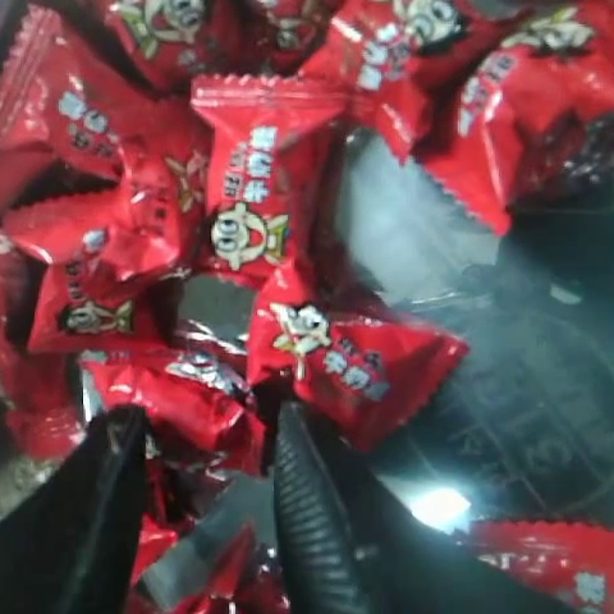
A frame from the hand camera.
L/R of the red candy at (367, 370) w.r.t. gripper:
Right
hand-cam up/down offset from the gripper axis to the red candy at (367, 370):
2.0 centimetres up
